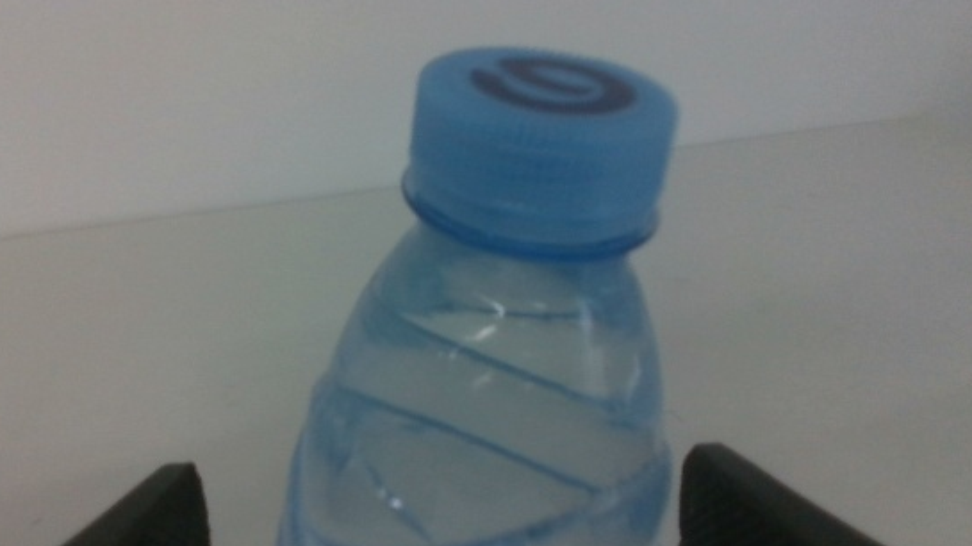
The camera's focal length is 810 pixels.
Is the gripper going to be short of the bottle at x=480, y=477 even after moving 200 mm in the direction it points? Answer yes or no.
No.
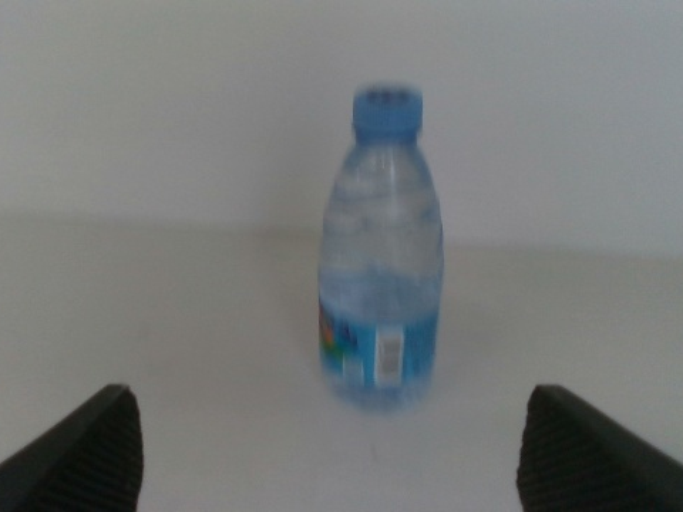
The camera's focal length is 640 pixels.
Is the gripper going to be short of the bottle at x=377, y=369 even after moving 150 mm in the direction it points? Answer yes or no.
Yes.
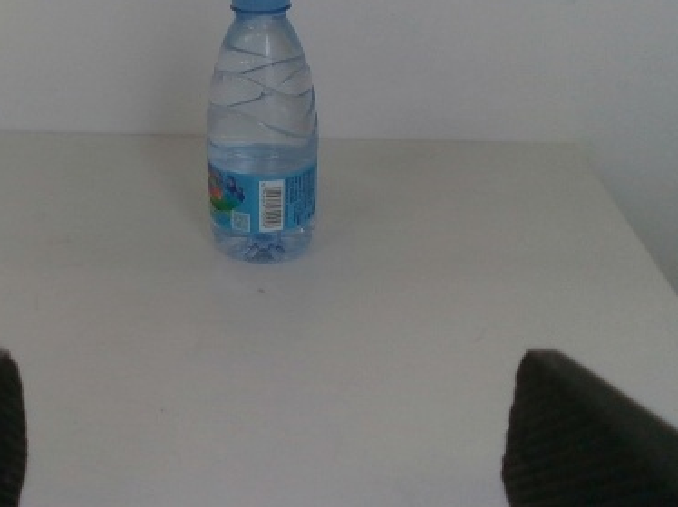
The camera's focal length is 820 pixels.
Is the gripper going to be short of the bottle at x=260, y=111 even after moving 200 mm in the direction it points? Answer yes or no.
Yes.
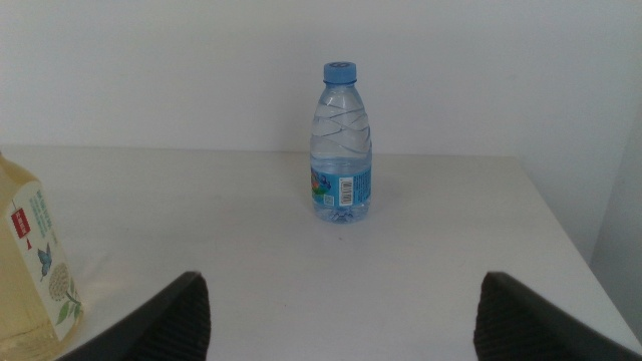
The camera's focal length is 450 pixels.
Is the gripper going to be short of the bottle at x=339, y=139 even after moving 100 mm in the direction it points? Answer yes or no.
Yes.
